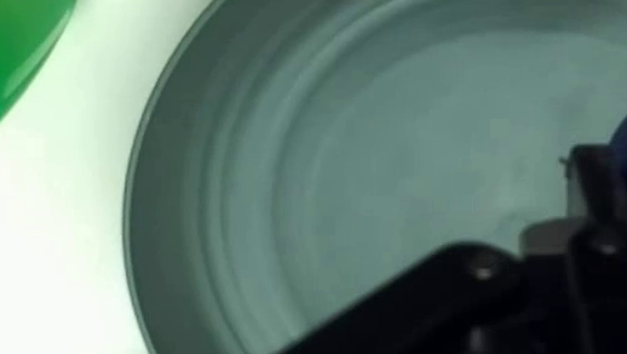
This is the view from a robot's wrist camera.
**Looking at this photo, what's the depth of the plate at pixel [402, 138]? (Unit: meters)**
0.299

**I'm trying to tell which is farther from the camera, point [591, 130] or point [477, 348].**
point [591, 130]

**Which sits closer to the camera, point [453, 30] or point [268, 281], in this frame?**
point [453, 30]

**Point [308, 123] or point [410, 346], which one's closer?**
point [410, 346]

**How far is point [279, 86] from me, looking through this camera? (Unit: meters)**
0.292

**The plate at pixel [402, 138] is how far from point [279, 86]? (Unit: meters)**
0.045

